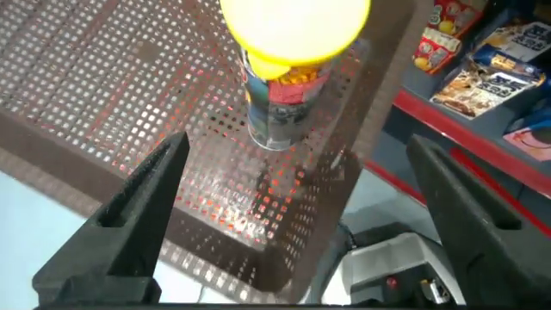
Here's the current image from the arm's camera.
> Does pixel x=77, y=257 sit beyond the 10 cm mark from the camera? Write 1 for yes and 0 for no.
0
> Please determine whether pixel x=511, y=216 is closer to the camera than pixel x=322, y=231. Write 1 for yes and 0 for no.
1
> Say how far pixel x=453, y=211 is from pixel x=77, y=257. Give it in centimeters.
11.3
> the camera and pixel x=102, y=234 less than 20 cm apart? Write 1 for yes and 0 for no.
1
